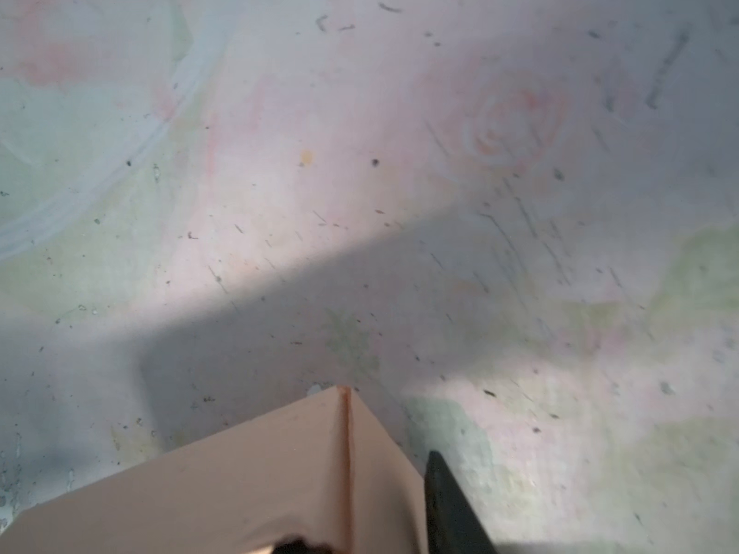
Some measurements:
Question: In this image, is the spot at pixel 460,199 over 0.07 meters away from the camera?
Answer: yes

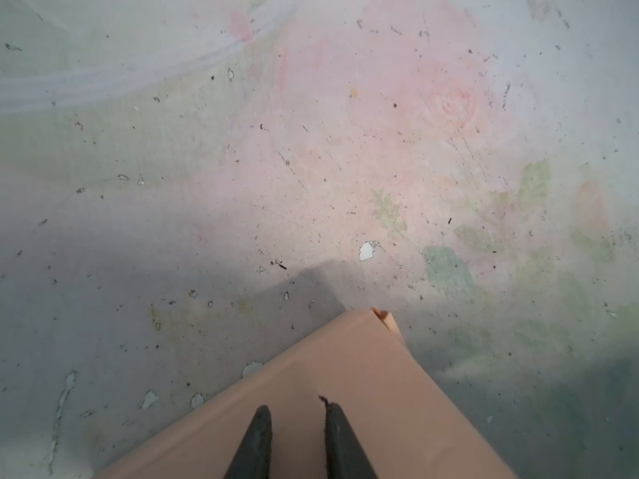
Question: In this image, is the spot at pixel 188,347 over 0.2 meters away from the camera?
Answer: no

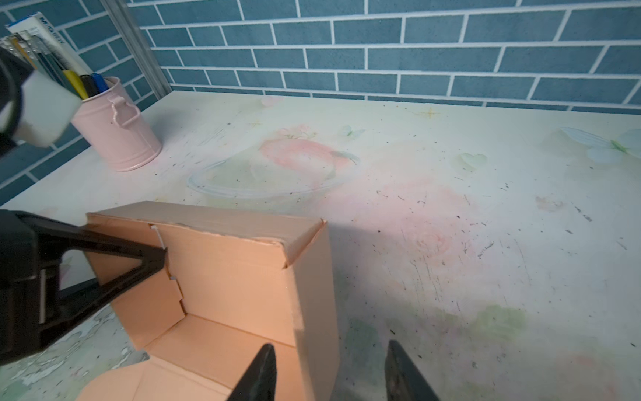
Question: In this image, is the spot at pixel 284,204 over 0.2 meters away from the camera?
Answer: yes

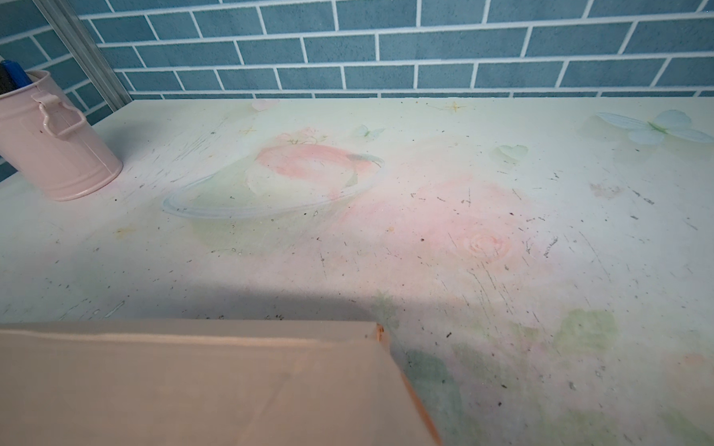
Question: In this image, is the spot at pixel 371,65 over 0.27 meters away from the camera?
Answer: yes

